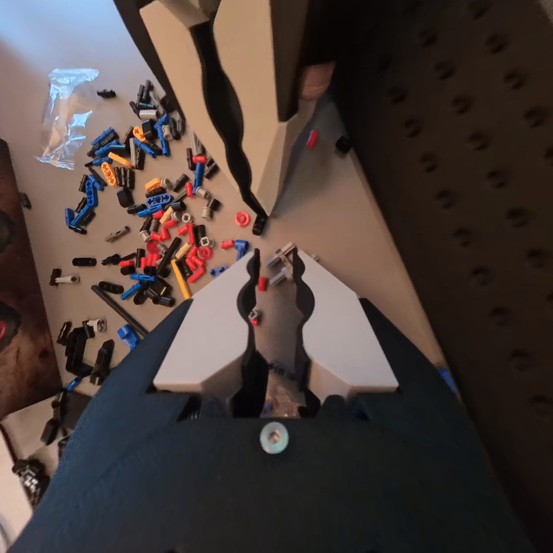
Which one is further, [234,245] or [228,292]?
[234,245]

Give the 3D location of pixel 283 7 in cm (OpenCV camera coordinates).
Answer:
(0.2, -8.4, 7.2)

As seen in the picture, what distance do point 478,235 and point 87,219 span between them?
288mm

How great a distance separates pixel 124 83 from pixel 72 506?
280 millimetres

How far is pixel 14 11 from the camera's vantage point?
0.240 meters

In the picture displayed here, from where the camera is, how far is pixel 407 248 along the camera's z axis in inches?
5.35

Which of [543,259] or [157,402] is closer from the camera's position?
[157,402]

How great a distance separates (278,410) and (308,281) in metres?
0.109

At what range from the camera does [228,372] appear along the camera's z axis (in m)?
0.067

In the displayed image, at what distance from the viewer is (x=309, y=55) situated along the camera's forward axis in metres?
0.087

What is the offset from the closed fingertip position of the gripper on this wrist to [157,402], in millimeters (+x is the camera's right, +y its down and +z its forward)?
(-31, 48, -92)

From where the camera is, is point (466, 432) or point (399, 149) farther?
point (399, 149)

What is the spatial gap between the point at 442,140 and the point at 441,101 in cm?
2.0

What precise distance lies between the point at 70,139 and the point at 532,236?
34.0 centimetres

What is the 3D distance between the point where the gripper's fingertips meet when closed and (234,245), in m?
0.034

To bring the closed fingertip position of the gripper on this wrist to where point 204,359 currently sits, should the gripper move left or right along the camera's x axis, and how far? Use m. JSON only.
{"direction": "left", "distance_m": 0.022}

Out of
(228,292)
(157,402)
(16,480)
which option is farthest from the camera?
(16,480)

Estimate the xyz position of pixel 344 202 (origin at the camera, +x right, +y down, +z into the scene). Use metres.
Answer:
(0.045, -0.049, 0.153)

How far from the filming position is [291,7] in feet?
0.233

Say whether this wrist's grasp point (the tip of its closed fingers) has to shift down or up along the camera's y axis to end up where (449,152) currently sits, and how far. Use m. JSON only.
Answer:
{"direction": "up", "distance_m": 0.050}

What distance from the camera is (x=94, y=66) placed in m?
0.211

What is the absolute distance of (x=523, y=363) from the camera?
0.112 metres

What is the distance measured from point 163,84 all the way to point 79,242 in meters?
0.170

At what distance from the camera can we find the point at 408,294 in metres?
0.142

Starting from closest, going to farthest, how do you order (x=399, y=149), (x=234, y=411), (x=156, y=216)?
(x=399, y=149) → (x=234, y=411) → (x=156, y=216)

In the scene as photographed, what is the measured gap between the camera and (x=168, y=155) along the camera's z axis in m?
0.187

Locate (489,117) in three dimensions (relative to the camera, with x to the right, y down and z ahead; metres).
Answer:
(0.107, -0.080, 0.117)
